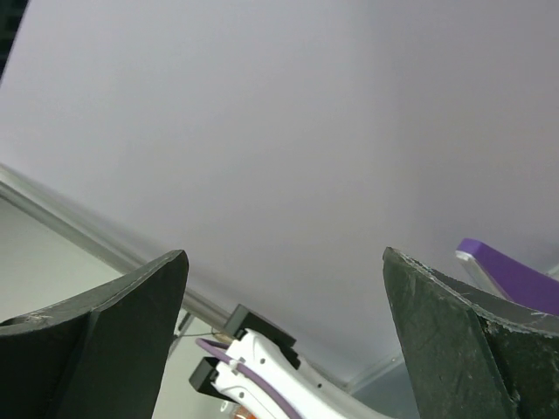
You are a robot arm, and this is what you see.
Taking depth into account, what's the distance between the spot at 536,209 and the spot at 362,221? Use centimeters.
Close to 29.3 cm.
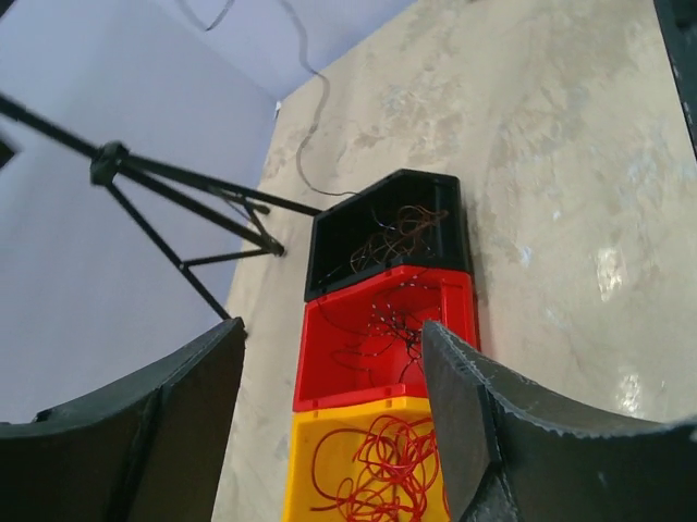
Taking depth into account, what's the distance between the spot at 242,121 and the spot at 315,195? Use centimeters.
Close to 36.7 cm.
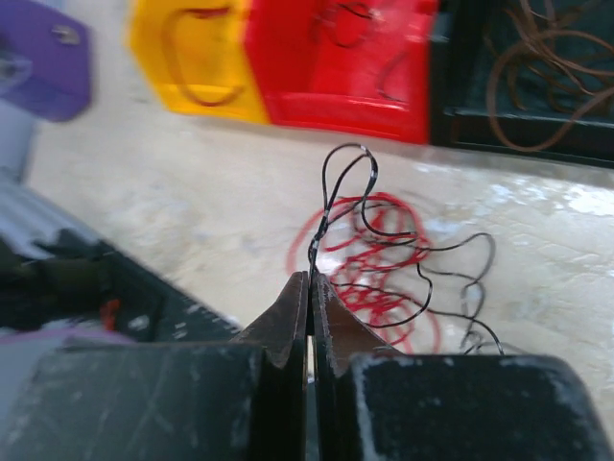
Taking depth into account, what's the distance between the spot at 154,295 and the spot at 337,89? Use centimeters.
Close to 26.0 cm.
